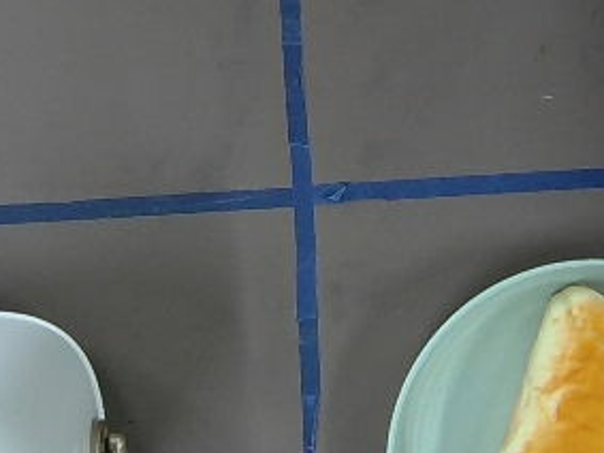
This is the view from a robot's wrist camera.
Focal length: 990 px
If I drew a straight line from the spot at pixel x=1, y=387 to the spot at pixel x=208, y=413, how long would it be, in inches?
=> Roughly 5.7 in
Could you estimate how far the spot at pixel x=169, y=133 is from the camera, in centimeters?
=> Roughly 49.4 cm
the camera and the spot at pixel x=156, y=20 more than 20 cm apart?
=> Yes
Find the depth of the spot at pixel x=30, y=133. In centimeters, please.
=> Roughly 48.8 cm
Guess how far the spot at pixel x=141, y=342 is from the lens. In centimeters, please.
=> Roughly 50.8 cm
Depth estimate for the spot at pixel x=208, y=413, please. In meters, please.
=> Roughly 0.515 m
